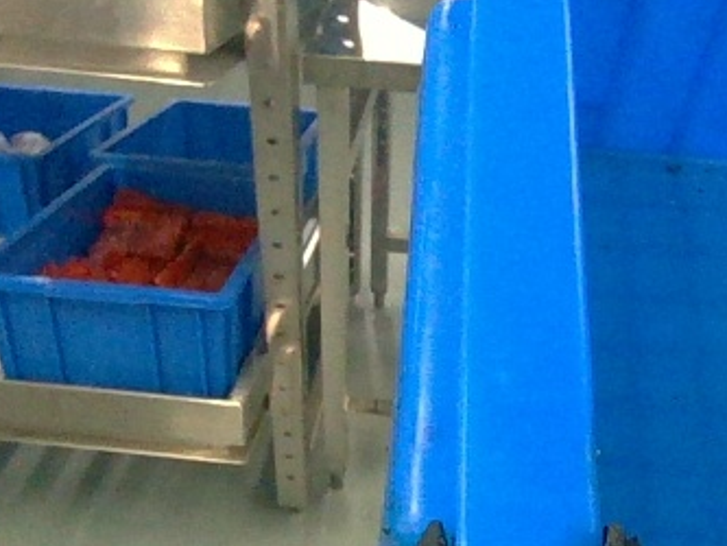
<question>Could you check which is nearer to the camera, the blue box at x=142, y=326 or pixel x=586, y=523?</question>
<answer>pixel x=586, y=523</answer>
